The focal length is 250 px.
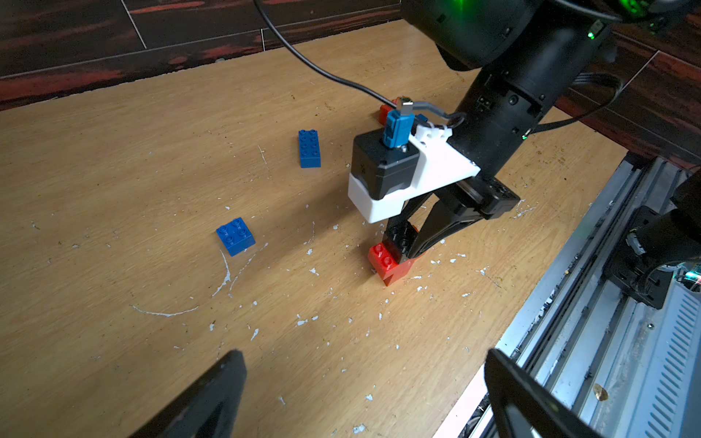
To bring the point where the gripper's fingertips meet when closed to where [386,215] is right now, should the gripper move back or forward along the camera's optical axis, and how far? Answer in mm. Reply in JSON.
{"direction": "forward", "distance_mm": 69}

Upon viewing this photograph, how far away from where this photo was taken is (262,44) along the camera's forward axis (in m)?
0.567

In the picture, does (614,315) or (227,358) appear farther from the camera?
(614,315)

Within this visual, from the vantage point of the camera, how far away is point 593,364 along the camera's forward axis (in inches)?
11.31

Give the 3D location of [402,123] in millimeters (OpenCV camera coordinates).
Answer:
(25, -49, 133)

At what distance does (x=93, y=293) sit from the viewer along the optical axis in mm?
260

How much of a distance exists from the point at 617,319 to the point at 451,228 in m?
0.300

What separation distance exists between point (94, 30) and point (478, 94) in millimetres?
582

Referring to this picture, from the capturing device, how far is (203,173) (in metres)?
0.363

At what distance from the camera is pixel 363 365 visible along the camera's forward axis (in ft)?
0.847

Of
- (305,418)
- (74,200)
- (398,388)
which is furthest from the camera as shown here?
(74,200)

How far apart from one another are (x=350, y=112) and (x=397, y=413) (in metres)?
0.454

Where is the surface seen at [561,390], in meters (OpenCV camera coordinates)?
(0.224, 0.174, 0.268)

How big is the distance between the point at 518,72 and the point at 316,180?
0.282 m

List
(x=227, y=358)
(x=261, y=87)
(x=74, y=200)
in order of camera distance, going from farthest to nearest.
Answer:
(x=261, y=87)
(x=74, y=200)
(x=227, y=358)

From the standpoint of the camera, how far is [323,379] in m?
0.247

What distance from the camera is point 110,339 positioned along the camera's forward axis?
0.791 feet

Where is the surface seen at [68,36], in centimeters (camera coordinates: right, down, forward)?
(-44.4, -26.5, 37.6)

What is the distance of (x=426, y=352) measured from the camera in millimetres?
273

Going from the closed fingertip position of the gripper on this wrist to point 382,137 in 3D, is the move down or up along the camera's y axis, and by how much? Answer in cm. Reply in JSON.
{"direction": "up", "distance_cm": 9.8}

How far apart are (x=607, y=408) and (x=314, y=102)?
0.588 metres

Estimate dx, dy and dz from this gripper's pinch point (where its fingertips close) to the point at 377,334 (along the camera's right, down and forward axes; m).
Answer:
(0.023, 0.070, 0.180)

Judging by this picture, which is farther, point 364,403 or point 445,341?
point 445,341

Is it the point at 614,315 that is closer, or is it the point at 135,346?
the point at 135,346

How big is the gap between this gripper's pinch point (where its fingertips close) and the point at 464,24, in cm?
16.9

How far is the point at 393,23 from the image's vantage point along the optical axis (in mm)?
750

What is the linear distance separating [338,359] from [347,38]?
0.717 meters
